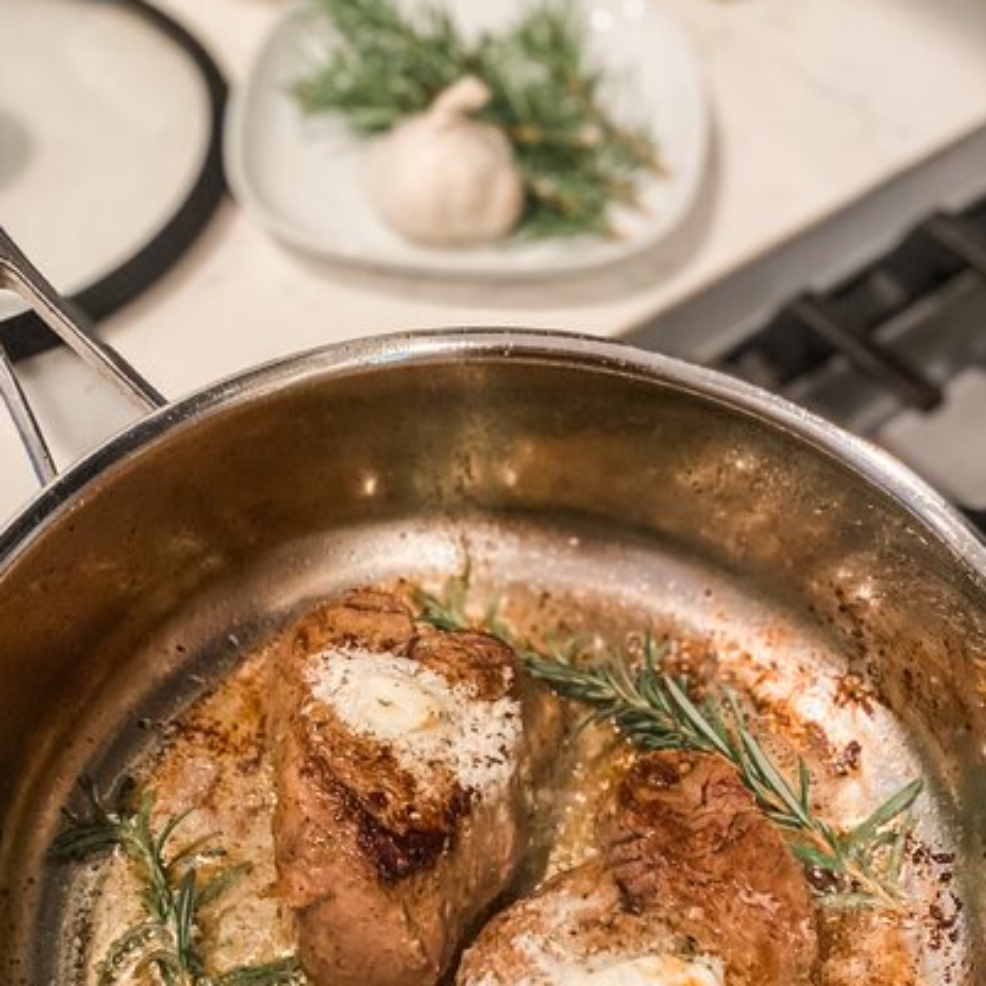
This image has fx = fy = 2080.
In the comparison between the pat of melting butter at (418, 714) and the black pan lid at (28, 153), the closer to the camera is the pat of melting butter.
The depth of the rosemary sprig in pan at (727, 739) is 51 cm.
In real life, the rosemary sprig in pan at (727, 739) is about 13 cm long.
Along its longest axis, the pat of melting butter at (418, 714) measures 5 cm.
